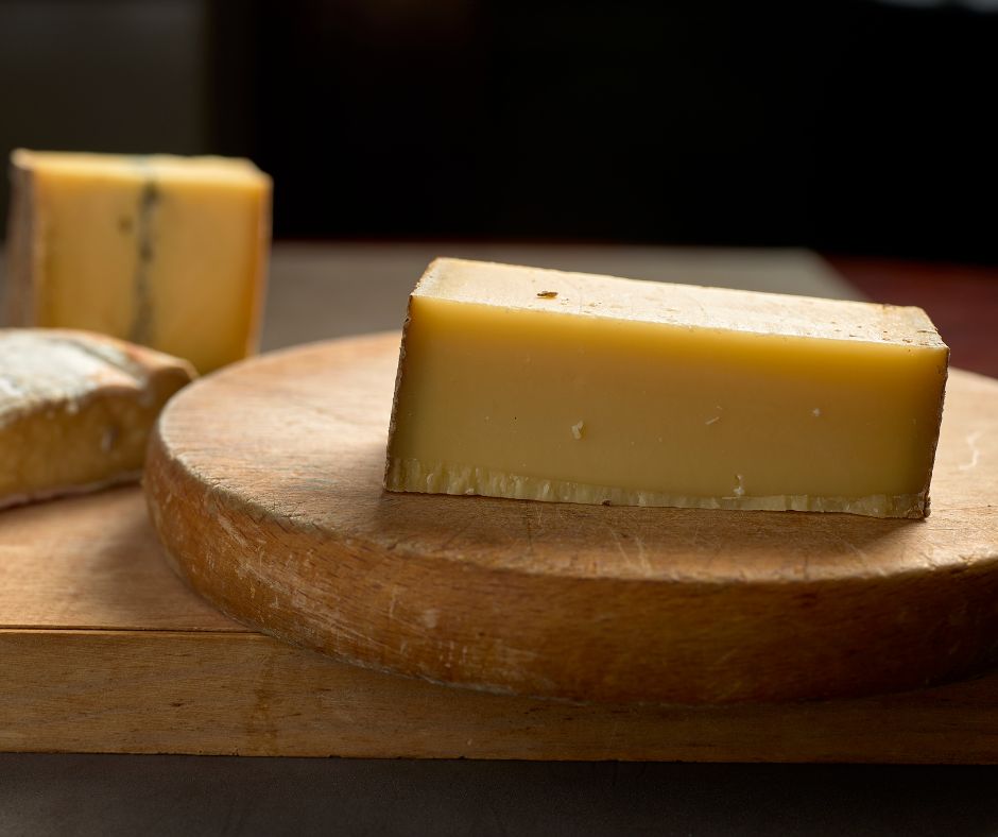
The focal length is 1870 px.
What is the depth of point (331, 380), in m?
0.657
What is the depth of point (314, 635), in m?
0.518
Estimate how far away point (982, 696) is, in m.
0.525
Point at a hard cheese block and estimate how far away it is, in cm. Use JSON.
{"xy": [660, 395], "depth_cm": 53.4}
